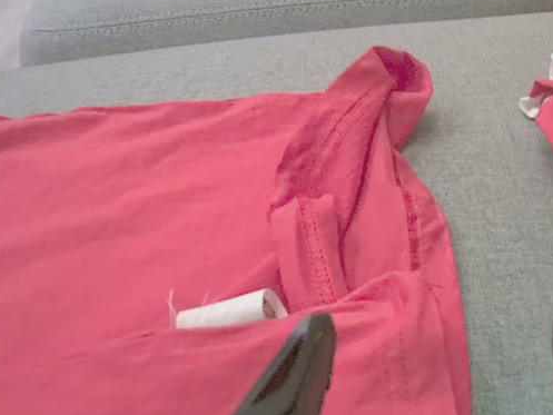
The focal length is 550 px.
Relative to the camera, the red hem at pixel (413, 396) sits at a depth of 14 cm.
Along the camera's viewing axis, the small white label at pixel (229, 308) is 17 cm out.
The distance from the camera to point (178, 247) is 23 cm.
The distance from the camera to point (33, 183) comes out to 28 cm.
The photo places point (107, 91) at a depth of 35 cm.
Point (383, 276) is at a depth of 17 cm.
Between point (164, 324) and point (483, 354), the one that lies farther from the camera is point (164, 324).
